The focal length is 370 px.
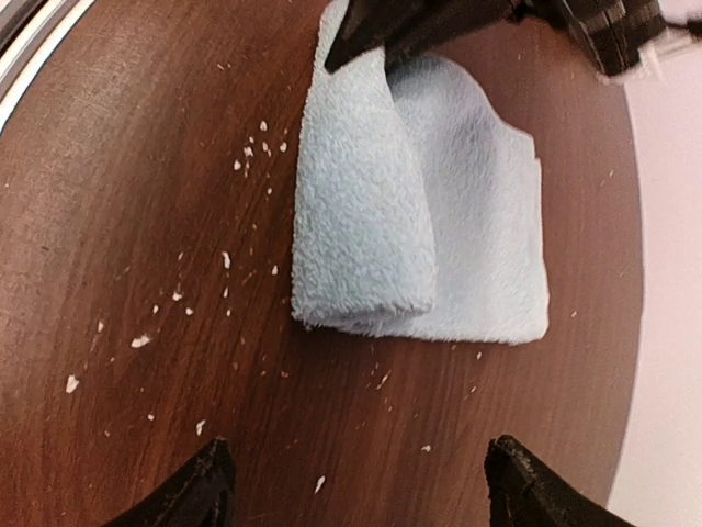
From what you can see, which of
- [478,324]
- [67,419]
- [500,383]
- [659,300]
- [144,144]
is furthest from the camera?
[659,300]

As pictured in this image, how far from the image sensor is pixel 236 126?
14.9 cm

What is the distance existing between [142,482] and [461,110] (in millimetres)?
251

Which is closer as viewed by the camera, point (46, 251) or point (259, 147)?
point (46, 251)

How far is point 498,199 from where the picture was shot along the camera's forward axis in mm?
224

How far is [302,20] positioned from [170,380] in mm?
187

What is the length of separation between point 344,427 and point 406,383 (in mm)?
41

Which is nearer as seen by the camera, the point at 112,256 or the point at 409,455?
the point at 112,256

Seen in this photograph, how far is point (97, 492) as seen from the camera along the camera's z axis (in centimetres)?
10.0

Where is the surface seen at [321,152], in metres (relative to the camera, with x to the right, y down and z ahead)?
(-0.013, -0.040, 0.134)

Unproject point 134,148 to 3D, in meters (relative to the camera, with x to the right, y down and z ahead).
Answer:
(-0.087, -0.044, 0.124)

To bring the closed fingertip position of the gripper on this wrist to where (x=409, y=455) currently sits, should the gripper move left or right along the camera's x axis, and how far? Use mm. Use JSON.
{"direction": "right", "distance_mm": 28}

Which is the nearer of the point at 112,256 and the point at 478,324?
the point at 112,256

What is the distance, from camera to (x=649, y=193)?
514 mm

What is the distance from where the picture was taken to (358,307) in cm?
11.7

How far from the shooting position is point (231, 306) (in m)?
0.142

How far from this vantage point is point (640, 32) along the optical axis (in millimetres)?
61

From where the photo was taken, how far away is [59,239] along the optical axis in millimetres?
106

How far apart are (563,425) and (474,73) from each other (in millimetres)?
317

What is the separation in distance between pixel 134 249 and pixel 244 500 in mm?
113

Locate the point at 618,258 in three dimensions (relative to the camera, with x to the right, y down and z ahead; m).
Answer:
(0.340, -0.004, 0.402)

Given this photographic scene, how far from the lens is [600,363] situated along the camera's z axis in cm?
34.5

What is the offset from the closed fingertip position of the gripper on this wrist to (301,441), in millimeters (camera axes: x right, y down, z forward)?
(-26, 26, 59)

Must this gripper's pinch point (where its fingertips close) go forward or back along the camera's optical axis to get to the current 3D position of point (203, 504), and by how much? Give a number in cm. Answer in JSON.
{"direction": "back", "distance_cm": 2.2}

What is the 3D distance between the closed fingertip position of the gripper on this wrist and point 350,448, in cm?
8.1

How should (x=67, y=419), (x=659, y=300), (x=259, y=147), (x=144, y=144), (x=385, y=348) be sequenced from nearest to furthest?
1. (x=67, y=419)
2. (x=144, y=144)
3. (x=259, y=147)
4. (x=385, y=348)
5. (x=659, y=300)

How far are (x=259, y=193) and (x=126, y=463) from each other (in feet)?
0.408
